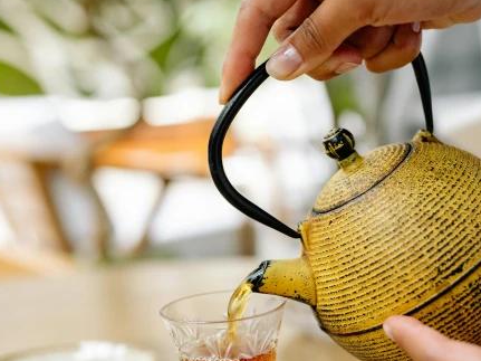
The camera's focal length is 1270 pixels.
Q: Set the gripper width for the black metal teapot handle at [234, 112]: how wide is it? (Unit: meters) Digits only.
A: 0.117
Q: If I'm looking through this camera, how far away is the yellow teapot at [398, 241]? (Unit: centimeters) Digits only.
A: 58.8
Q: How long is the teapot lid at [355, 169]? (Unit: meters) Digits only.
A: 0.057
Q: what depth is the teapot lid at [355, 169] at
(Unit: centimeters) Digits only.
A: 62.7
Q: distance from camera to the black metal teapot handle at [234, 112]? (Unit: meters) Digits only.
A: 0.634
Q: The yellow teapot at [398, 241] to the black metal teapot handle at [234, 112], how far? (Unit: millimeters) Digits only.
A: 110
